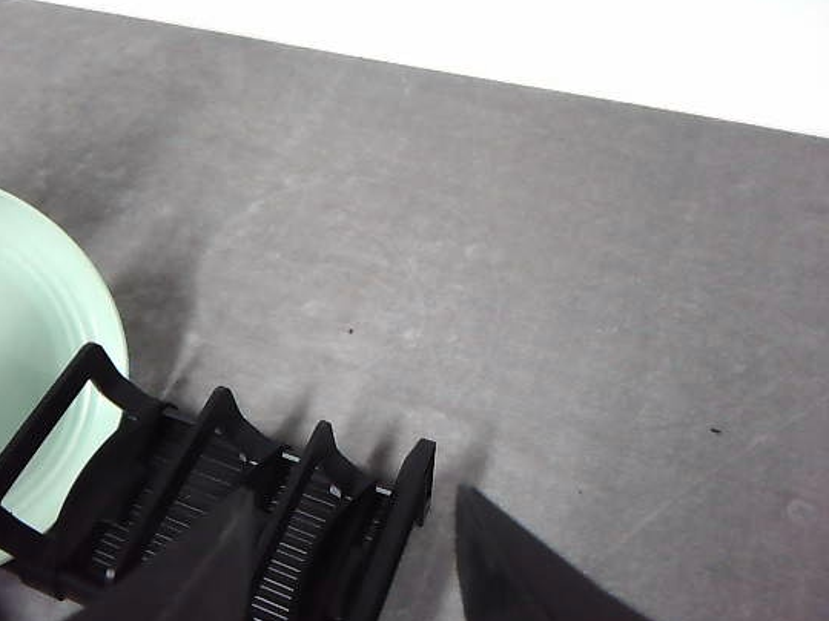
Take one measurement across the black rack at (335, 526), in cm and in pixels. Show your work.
True span ≈ 18.8 cm
Edge pixels: (12, 440), (389, 584)
Span in the image = √((389 - 12)² + (584 - 440)²) = 404 px
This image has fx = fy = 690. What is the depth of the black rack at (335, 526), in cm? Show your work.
Depth = focal length × true span / span in the image = 690 × 18.8 / 404 = 32.1 cm
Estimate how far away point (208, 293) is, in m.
0.473
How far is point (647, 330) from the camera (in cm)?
43.6
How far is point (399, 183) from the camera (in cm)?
52.7
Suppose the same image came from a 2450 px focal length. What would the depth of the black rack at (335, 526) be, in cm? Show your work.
Depth = focal length × true span / span in the image = 2450 × 18.8 / 404 = 114.0 cm
